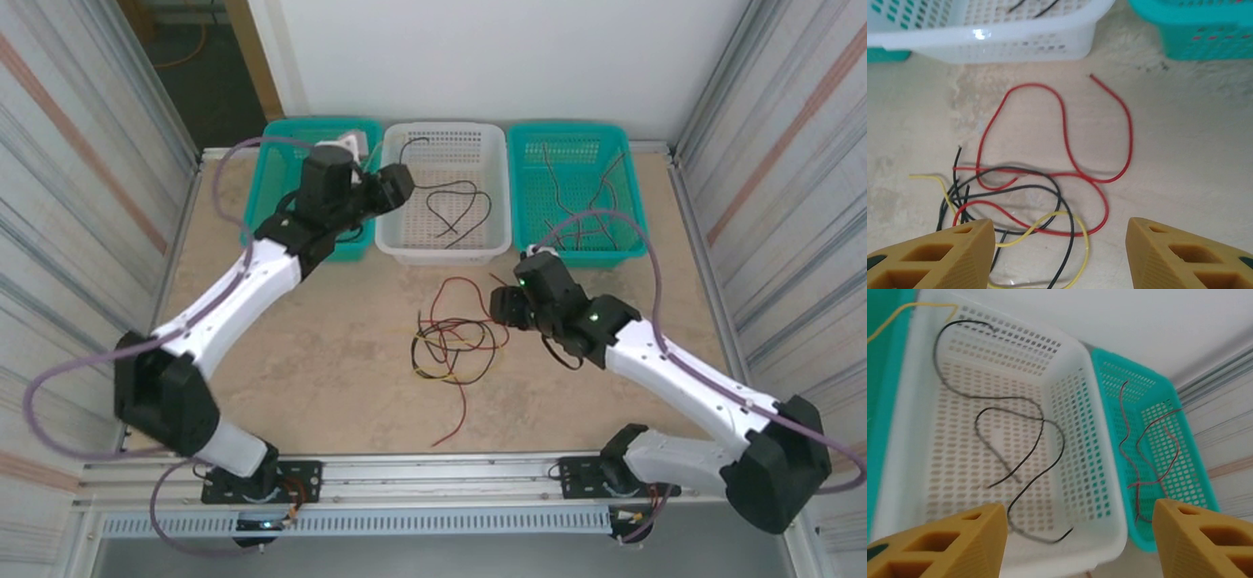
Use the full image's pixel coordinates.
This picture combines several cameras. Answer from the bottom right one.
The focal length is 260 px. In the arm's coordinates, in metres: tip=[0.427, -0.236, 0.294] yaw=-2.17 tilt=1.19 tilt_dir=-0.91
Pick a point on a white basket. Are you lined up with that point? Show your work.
White basket: pixel (1084, 439)
Where the gripper would land if lowered straight down: (920, 569)
Error right in the picture ≈ 0.160 m
Error up in the picture ≈ 0.182 m
Picture right, in the arm's axes = (cos(yaw), sin(yaw)) = (cos(-2.17), sin(-2.17)) = (-0.564, -0.826)
Picture up, in the arm's axes = (-sin(yaw), cos(yaw)) = (0.826, -0.564)
Move = error right × picture right + error up × picture up = 0.160 × (-0.564, -0.826) + 0.182 × (0.826, -0.564) = (0.060, -0.235) m
New position = tip + move = (0.427, -0.236) + (0.060, -0.235) = (0.487, -0.471) m
Length of the move = √(0.060² + (-0.235)²) = 0.243 m
Lined up (within 0.02 m)? 0.243 ≥ 0.02, so no
